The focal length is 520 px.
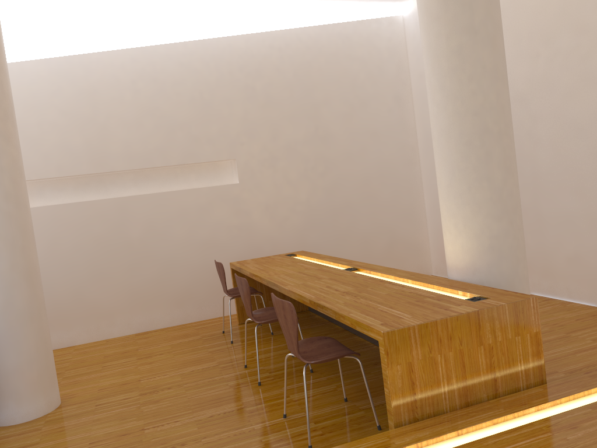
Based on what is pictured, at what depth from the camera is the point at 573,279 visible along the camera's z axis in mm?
4276

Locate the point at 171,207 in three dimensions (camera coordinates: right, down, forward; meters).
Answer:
(-1.30, -0.16, 5.31)

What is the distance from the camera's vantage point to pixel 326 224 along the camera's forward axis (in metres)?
5.85

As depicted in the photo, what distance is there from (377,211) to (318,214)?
74 cm

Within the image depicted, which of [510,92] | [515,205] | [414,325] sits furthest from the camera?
[510,92]

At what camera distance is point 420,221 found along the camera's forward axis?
6234 mm

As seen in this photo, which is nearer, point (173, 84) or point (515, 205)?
point (515, 205)

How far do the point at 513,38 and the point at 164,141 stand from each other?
343 centimetres

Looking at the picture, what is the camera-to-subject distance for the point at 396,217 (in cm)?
613

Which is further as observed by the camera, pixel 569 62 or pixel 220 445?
pixel 569 62

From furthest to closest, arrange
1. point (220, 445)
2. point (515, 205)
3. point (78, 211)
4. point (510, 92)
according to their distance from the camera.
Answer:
point (78, 211) > point (510, 92) > point (515, 205) > point (220, 445)

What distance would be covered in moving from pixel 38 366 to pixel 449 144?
9.30 ft

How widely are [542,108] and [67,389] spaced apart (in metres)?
4.34

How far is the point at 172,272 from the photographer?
17.5ft

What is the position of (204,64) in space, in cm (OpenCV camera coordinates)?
(-98, -167, 540)

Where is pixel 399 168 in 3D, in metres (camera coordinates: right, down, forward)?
(1.19, -0.65, 6.13)

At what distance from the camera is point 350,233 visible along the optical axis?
19.5 ft

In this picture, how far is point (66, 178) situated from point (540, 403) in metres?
4.70

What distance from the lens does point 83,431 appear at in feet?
9.68

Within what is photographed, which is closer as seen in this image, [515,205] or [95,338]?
[515,205]

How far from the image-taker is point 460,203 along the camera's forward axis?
2.75 meters

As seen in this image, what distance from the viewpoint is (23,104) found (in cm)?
487

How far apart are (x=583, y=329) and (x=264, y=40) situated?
412cm
